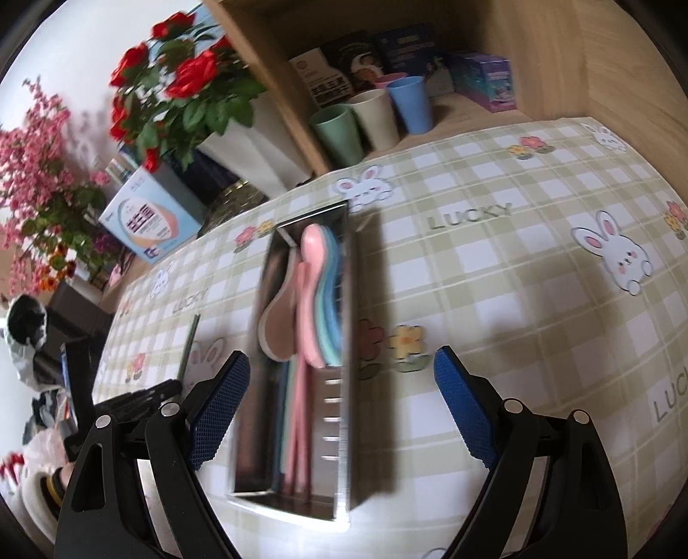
point <305, 176> depth from viewpoint: 0.46 metres
point <539, 315> depth from viewpoint: 0.16 metres
point <449, 222> depth from viewpoint: 0.25 metres
